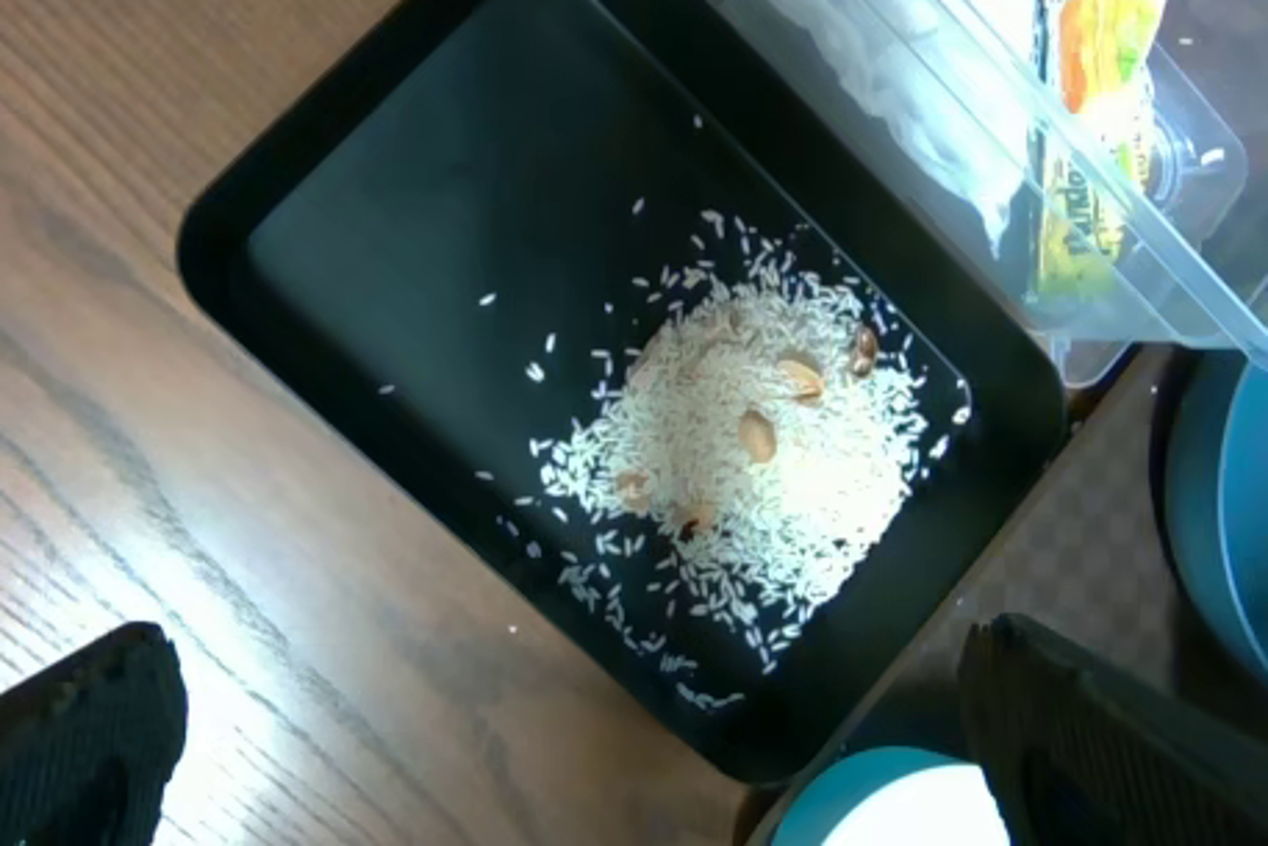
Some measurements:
[INFO] range the black tray at (550, 95) to the white tissue at (914, 67): 5.0 in
[INFO] the black tray major axis length: 11.1 in
[INFO] width of the black tray in scene: 7.7 in
